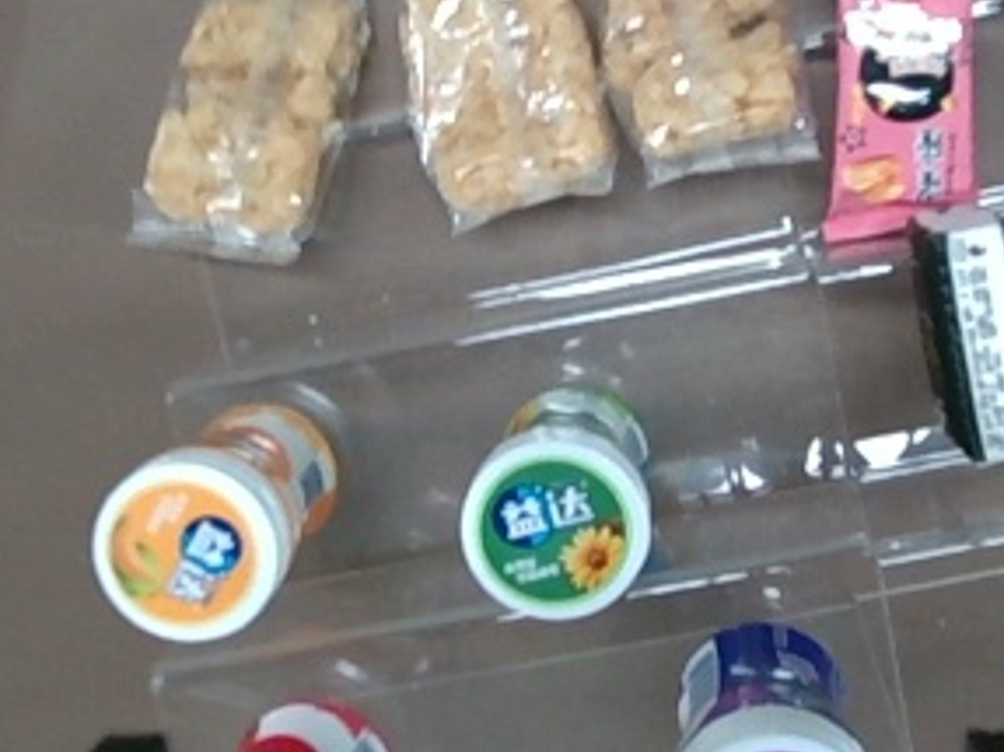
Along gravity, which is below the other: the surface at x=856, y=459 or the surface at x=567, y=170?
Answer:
the surface at x=856, y=459
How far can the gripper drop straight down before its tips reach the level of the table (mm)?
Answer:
about 402mm
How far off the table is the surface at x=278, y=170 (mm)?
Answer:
about 53mm
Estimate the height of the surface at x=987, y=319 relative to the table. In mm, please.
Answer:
about 140mm
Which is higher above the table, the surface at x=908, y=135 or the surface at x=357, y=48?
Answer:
the surface at x=908, y=135
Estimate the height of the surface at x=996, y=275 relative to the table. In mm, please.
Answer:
about 141mm
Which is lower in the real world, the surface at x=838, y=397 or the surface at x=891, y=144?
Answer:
the surface at x=838, y=397
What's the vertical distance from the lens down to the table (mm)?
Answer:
about 550mm
